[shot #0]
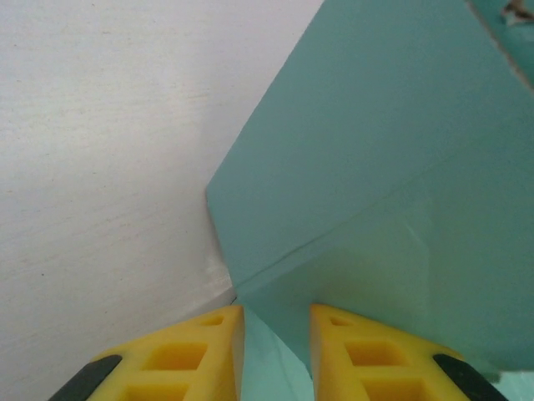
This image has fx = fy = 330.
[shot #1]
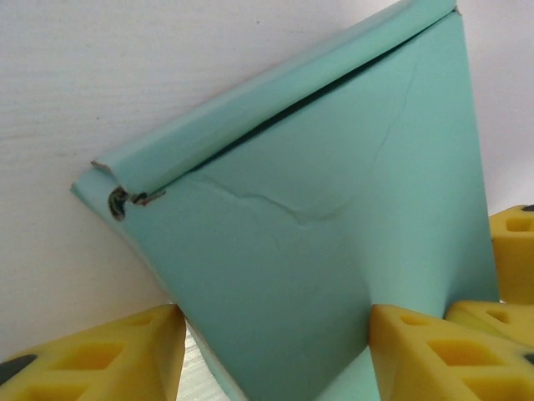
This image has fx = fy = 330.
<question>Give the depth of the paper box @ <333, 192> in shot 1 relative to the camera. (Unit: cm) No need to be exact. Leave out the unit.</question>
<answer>8</answer>
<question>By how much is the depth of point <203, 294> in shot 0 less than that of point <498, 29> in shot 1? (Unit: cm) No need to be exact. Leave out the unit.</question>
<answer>6</answer>
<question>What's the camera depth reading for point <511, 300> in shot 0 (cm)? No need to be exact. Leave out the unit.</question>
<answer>5</answer>
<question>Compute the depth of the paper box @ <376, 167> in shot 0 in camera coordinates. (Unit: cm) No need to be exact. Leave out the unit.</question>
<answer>6</answer>
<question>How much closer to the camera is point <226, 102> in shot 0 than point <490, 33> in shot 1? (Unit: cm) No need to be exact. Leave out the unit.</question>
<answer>3</answer>
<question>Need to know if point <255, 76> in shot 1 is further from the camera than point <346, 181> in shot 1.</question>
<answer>yes</answer>
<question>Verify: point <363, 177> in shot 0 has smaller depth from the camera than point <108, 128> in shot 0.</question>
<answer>yes</answer>
